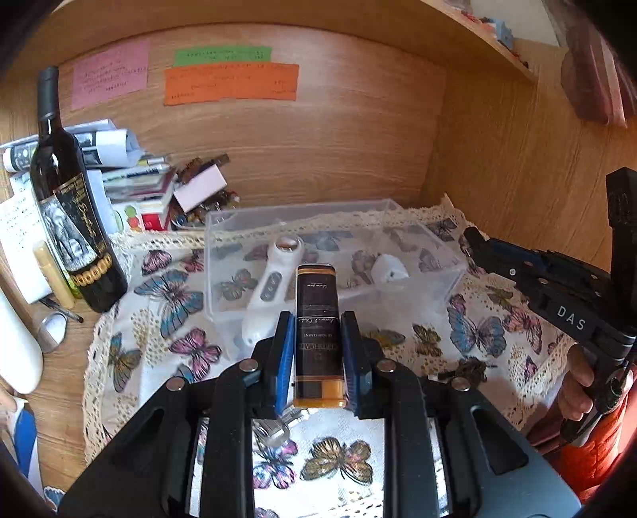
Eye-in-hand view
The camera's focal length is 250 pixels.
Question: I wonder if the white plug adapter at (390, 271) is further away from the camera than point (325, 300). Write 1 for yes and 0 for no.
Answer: 1

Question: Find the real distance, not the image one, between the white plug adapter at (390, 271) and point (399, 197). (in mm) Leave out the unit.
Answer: 306

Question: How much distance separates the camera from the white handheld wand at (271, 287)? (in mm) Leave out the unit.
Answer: 250

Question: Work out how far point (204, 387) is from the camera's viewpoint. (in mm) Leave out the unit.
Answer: 68

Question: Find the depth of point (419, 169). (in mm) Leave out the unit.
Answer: 490

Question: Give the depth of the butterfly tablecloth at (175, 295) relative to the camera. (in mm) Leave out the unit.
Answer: 239

